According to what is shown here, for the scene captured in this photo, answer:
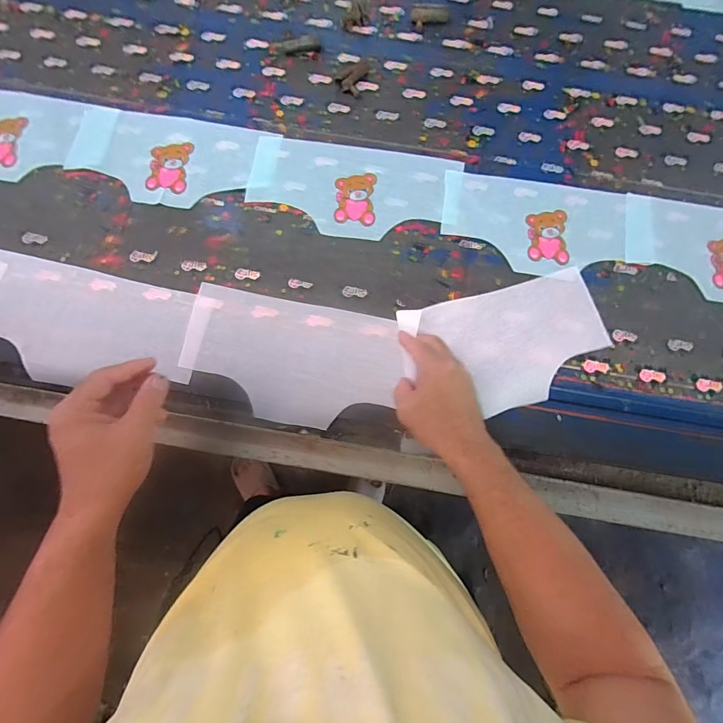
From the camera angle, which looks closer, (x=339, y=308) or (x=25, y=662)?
(x=25, y=662)

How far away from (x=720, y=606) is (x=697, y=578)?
129 mm

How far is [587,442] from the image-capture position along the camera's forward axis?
53.8cm

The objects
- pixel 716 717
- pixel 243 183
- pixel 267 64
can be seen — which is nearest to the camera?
pixel 243 183

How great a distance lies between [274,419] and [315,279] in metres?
0.202

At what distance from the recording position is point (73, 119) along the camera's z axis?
611 millimetres

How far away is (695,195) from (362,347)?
0.572m

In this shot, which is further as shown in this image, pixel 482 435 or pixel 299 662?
pixel 482 435

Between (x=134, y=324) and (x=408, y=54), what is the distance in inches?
24.33

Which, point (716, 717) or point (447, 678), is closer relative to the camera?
point (447, 678)

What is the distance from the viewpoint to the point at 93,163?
59.5 cm

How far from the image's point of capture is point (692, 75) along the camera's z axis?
674 millimetres

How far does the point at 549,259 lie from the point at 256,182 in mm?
448

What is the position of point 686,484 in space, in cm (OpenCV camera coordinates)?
(45.1, 17.1, 54.8)

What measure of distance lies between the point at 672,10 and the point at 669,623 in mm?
1807

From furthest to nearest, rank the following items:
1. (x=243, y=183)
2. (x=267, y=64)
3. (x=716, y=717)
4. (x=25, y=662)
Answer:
(x=716, y=717)
(x=267, y=64)
(x=243, y=183)
(x=25, y=662)

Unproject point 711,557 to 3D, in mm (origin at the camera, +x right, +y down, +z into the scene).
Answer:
(1242, 696, 1403)

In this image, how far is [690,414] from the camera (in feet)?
1.758

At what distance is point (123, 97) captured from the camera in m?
0.627

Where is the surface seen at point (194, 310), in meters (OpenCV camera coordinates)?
(-0.229, -0.070, 0.542)

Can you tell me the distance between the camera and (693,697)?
1.385 metres

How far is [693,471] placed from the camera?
0.545 meters

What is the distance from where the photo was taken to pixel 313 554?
1.126 ft
